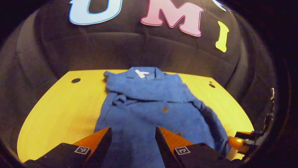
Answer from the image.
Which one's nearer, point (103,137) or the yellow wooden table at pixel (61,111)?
point (103,137)
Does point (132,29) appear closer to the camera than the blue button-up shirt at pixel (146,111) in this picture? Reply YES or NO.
NO
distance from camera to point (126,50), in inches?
18
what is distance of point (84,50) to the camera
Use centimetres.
39
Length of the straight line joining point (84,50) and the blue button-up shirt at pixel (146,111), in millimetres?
458
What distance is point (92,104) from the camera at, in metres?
0.27
